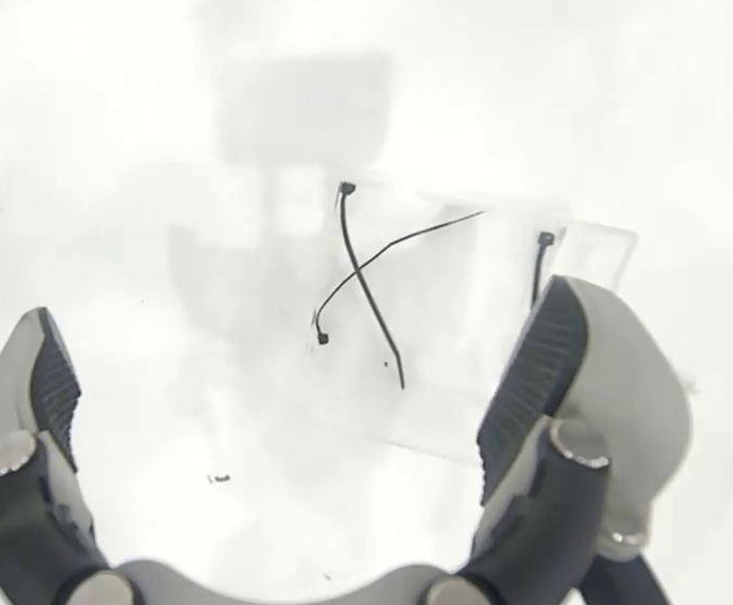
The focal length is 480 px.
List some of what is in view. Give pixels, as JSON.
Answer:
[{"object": "clear plastic sheet", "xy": [448, 401]}]

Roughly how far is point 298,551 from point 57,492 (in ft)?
0.680

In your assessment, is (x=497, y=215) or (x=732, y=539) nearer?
(x=497, y=215)

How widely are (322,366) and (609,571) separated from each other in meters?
0.147

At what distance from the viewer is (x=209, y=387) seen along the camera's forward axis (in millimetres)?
221

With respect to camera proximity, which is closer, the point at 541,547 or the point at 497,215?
the point at 541,547

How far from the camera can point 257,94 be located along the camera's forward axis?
18.0cm

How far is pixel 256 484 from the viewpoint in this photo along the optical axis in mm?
238

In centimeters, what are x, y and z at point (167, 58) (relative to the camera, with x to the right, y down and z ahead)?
(-8.0, -9.8, 17.4)

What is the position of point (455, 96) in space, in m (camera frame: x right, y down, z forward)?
(0.031, -0.077, 0.182)

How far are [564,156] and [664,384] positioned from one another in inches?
4.82

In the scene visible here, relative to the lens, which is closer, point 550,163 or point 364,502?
point 550,163

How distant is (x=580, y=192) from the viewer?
7.62 inches

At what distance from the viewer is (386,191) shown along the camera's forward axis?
7.57 inches

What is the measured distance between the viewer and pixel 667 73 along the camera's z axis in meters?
0.181

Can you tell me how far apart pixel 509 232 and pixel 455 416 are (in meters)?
0.084

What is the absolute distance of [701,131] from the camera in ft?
0.614

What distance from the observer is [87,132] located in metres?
0.182
